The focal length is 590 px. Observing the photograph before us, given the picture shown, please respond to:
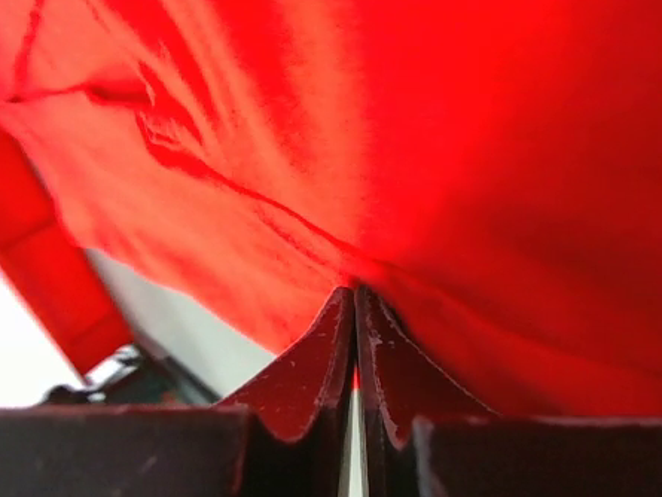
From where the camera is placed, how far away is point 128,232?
1.090 feet

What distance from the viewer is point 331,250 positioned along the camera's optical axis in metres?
0.138

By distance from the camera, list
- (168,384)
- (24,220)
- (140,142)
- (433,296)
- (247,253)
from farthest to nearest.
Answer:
(168,384) → (24,220) → (140,142) → (247,253) → (433,296)

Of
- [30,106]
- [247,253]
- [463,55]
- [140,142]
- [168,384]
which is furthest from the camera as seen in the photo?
[168,384]

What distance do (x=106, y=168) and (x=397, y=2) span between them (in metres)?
0.244

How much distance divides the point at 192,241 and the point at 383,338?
0.148 metres

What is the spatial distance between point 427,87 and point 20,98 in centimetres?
36.2

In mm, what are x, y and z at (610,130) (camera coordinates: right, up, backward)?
(34, 14, -67)

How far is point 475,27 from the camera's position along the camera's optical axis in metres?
0.074

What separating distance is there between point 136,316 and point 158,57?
0.495m

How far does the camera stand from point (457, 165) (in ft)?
0.299

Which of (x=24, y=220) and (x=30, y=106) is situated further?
(x=24, y=220)

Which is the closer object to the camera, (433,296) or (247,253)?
(433,296)

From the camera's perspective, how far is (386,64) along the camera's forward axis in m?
0.090

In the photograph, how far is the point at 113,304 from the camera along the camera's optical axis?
2.313 feet

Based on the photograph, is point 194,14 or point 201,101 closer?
point 194,14

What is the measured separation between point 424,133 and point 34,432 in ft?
0.237

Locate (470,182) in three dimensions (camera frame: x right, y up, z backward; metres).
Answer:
(0.022, 0.011, -0.091)

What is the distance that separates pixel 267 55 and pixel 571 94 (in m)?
0.063

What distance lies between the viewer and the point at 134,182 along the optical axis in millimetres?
262

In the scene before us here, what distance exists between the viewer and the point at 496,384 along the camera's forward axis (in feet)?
0.376

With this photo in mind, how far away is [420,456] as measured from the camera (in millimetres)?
34

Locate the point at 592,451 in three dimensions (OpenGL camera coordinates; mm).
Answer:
(15, -11, -32)
